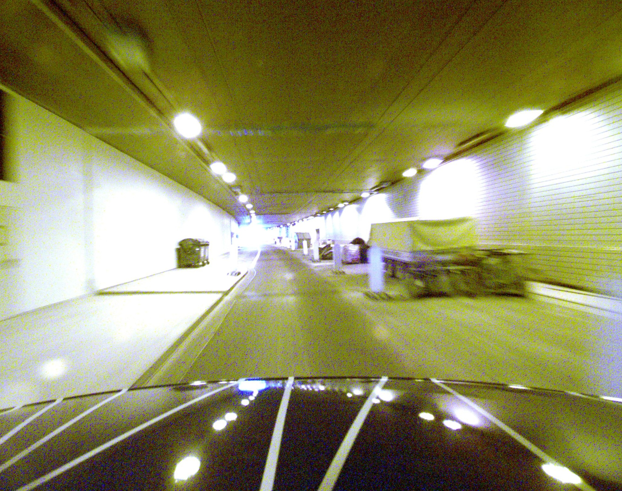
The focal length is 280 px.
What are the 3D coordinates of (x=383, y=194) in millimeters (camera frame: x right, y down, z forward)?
(4525, -3316, 18050)

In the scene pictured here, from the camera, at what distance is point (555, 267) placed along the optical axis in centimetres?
714

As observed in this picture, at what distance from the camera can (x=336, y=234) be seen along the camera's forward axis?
30446mm

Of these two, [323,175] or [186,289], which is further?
[323,175]

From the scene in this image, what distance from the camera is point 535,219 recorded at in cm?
773

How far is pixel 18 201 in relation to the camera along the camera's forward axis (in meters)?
4.88

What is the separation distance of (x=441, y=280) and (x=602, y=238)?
3.21 metres

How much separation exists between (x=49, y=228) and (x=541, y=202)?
38.5 feet

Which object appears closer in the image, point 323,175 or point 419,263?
point 419,263

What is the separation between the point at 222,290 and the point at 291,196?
10875 mm

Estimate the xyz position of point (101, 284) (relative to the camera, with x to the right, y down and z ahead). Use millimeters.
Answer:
(-5873, 1088, 7312)

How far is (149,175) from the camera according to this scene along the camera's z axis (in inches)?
403

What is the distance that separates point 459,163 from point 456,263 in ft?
15.3

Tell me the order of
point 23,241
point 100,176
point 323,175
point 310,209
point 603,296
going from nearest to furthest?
1. point 23,241
2. point 603,296
3. point 100,176
4. point 323,175
5. point 310,209

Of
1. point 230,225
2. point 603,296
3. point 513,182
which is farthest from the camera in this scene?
point 230,225

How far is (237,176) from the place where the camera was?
12102 mm

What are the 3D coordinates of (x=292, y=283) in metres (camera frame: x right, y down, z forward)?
(-0.71, 1.37, 9.98)

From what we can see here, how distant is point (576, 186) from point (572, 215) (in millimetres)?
649

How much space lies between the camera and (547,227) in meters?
7.39

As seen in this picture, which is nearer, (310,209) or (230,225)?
(310,209)

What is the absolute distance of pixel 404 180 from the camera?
15010 millimetres

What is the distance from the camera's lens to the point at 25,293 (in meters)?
5.05

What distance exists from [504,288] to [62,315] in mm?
9462
